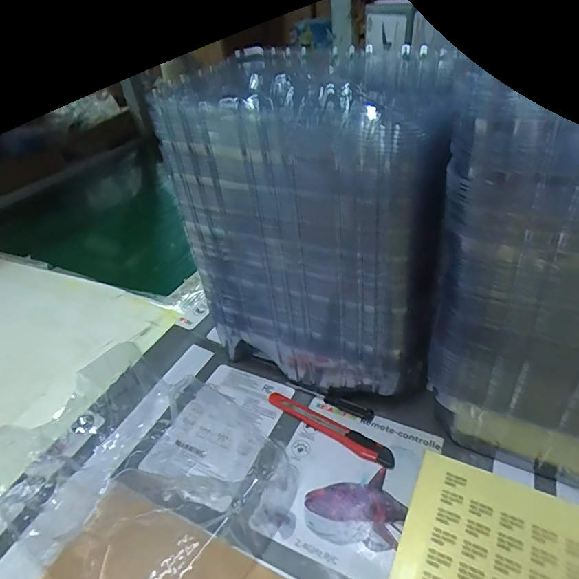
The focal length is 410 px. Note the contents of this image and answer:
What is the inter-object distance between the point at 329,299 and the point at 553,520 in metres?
0.219

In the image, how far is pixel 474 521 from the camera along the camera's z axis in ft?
0.944

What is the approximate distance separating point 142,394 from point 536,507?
345 millimetres

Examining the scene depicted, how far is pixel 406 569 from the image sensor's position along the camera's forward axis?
26.8 cm

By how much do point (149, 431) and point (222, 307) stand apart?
0.423 ft

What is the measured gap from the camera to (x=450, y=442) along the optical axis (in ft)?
1.118

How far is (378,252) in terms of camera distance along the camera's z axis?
266mm

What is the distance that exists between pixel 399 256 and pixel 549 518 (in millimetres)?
214

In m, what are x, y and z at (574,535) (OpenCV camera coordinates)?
(0.193, 0.166, 0.277)

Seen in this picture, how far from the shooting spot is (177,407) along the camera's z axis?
38.7cm

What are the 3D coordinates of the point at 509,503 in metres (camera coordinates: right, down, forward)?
(0.159, 0.155, 0.297)

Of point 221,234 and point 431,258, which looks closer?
point 431,258

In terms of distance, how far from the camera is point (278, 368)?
42.0 centimetres

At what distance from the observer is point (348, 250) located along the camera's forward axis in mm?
273

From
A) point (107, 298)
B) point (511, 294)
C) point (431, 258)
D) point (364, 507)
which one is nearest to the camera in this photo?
point (511, 294)

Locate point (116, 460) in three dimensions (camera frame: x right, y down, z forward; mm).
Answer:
(-146, 144, 345)

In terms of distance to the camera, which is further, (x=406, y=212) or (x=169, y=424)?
(x=169, y=424)

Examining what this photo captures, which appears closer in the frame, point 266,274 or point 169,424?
point 266,274

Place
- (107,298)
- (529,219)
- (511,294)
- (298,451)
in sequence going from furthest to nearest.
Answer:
(107,298)
(298,451)
(511,294)
(529,219)

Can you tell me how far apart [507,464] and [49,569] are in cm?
34.8

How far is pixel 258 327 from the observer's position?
1.231 ft

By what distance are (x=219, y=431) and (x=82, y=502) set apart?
117 millimetres

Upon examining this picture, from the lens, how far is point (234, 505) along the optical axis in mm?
313
